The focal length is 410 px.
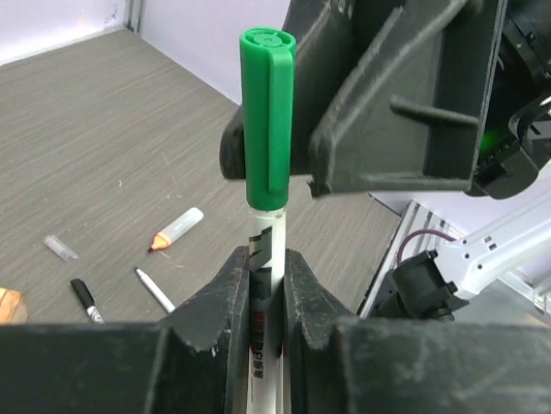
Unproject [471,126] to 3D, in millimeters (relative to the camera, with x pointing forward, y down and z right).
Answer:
(138, -27, 67)

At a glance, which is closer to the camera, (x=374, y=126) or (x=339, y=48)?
(x=374, y=126)

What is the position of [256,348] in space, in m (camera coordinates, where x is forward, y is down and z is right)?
(0.123, 0.043, -0.006)

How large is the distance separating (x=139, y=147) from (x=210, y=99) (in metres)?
0.215

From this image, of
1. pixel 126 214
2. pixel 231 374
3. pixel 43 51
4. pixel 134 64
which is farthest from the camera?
pixel 134 64

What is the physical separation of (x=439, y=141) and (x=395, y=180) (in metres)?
0.038

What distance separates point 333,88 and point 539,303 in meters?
0.818

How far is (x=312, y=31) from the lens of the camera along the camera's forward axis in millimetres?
127

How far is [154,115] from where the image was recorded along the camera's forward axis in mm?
724

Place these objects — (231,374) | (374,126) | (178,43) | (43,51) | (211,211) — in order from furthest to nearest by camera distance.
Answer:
(178,43), (43,51), (211,211), (374,126), (231,374)

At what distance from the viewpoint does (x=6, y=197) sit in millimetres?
520

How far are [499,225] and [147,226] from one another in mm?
450

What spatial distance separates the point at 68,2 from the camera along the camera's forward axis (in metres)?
0.743

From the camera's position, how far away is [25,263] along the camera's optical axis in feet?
1.553

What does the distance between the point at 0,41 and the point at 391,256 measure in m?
0.756

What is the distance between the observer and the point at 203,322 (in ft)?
0.262

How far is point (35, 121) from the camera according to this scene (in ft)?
2.023

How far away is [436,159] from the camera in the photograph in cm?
14.1

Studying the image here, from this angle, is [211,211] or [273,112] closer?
[273,112]

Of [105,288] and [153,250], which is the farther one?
[153,250]

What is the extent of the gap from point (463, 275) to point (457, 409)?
1.617ft

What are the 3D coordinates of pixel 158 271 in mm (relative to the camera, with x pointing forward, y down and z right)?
(531, 85, -154)

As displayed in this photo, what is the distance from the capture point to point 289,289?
4.07 inches
